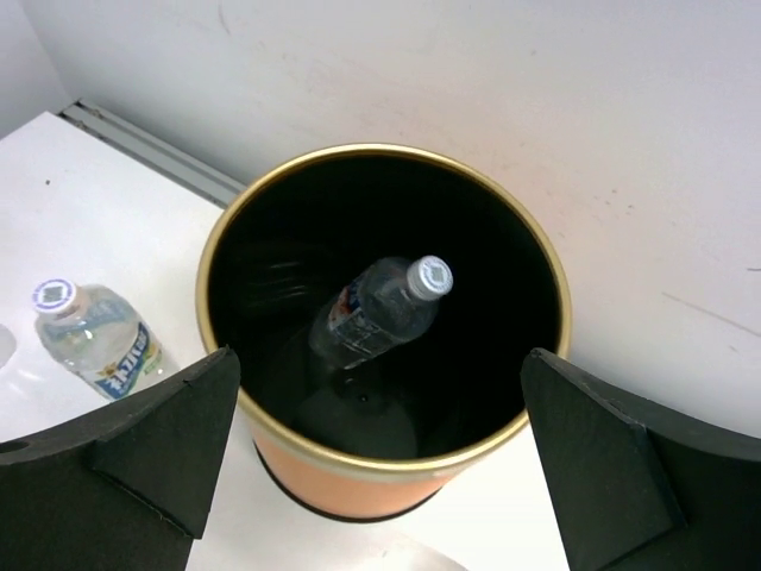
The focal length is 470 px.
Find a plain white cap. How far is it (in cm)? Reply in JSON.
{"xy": [429, 274], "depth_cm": 33.4}
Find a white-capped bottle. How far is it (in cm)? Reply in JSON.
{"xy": [88, 327], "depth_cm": 34.0}
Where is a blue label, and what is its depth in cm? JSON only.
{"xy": [120, 381], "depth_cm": 38.9}
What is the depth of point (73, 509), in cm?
6.9
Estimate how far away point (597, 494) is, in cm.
9.8
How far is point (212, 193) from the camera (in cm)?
63.3
